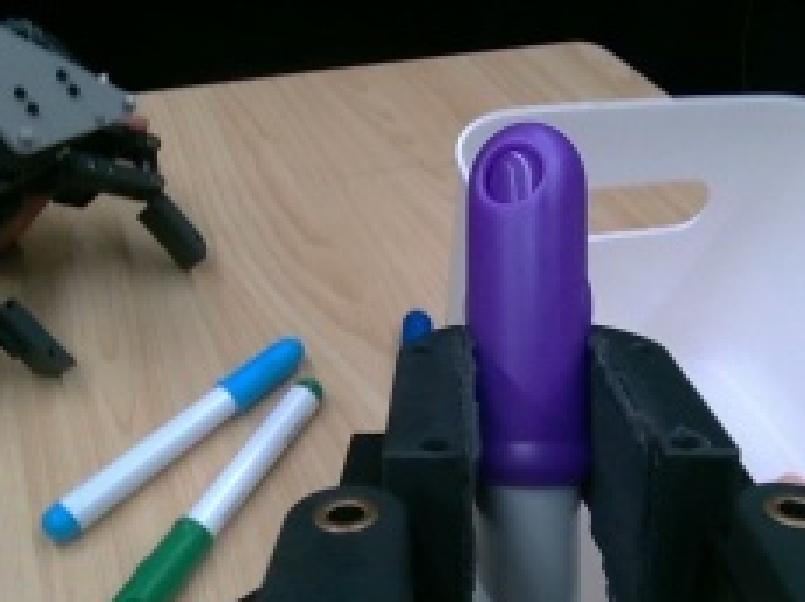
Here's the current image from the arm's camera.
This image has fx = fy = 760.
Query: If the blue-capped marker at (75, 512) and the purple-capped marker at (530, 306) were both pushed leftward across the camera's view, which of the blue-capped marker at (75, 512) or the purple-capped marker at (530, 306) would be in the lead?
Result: the blue-capped marker
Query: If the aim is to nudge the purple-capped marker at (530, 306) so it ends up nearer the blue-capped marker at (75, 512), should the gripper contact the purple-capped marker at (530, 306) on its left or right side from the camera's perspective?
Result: right
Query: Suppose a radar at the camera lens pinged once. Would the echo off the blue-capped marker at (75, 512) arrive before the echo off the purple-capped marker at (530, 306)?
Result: no
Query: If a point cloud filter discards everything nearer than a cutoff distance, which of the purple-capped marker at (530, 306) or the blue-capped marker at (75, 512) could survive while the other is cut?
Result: the blue-capped marker
